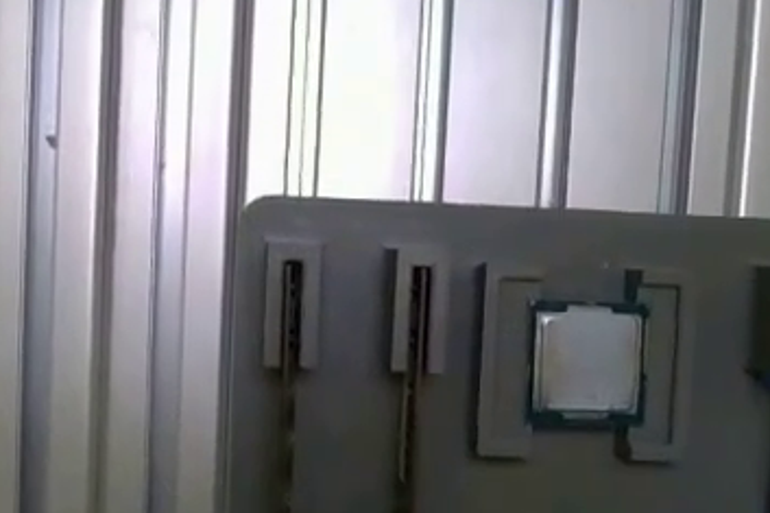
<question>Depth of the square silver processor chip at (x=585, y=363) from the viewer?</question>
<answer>254 mm.</answer>
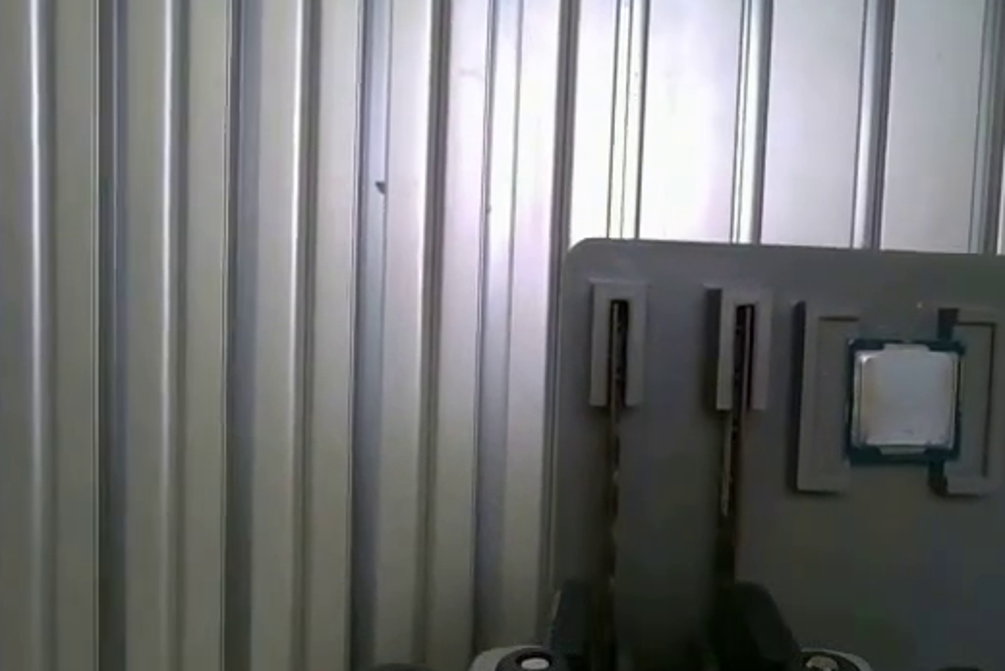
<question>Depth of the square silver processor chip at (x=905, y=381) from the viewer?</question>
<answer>230 mm.</answer>
